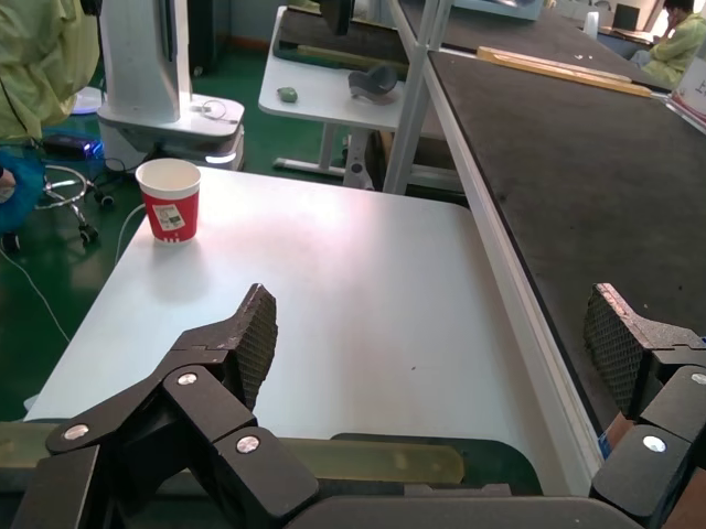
<question>Can you measure the red paper cup at (168, 198) to point (209, 85), in inches?</question>
<answer>Approximately 121.0 inches</answer>
<question>How much distance separates the camera from the red paper cup at (168, 198), in inches?</question>
<answer>Approximately 27.0 inches</answer>
<question>So how far away from us is the white table at (368, 287) in this picture, in inches?</question>
<answer>Approximately 29.2 inches</answer>
<question>Depth of point (618, 493) from the viewer, in inches?</question>
<answer>Approximately 2.6 inches</answer>
<question>Tell me how far into the scene point (656, 116) sits, measured from the camera. I need it in inches.</question>
<answer>Approximately 37.9 inches</answer>
<question>In this picture, how far from the camera is point (317, 154), in inches?</question>
<answer>Approximately 110.8 inches</answer>
